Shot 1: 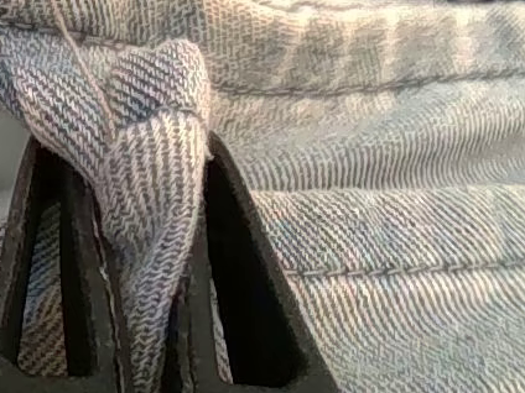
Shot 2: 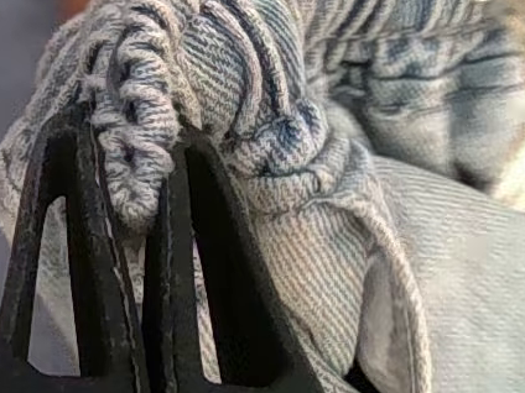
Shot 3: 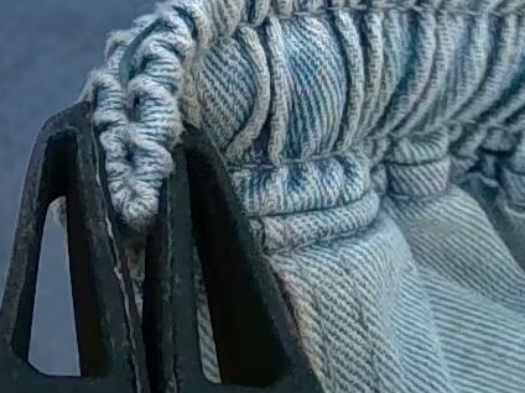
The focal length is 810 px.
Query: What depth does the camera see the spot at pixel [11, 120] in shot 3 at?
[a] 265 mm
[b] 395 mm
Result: [a]
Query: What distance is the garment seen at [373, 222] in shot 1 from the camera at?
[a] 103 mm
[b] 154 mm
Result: [b]
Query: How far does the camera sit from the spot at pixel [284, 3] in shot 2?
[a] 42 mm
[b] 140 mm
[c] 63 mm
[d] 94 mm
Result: [b]
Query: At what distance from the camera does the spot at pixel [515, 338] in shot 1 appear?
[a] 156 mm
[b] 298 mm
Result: [a]
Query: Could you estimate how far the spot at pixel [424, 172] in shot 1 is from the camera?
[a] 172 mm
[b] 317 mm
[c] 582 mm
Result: [a]
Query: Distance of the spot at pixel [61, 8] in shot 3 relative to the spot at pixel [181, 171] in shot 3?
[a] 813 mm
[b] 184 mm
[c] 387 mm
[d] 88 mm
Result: [b]
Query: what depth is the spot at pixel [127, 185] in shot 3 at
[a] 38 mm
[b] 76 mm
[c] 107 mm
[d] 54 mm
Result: [c]
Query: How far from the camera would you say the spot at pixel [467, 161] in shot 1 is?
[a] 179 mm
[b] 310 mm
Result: [a]
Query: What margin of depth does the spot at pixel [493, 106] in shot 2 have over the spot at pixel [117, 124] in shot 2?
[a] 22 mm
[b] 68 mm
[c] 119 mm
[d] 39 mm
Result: [b]
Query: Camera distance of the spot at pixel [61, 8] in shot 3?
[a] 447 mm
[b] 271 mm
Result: [b]
